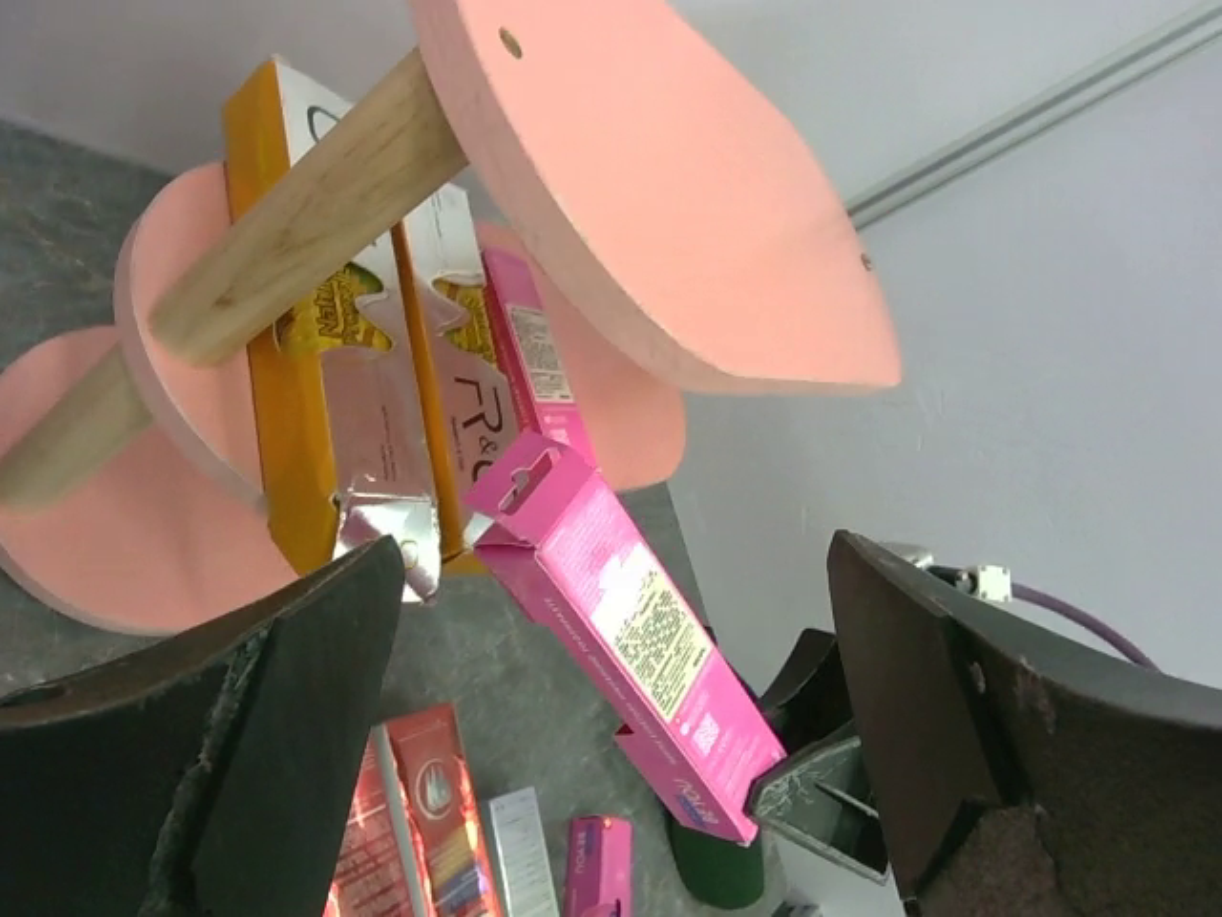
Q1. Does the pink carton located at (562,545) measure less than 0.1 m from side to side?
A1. yes

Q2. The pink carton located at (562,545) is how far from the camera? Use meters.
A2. roughly 0.225 m

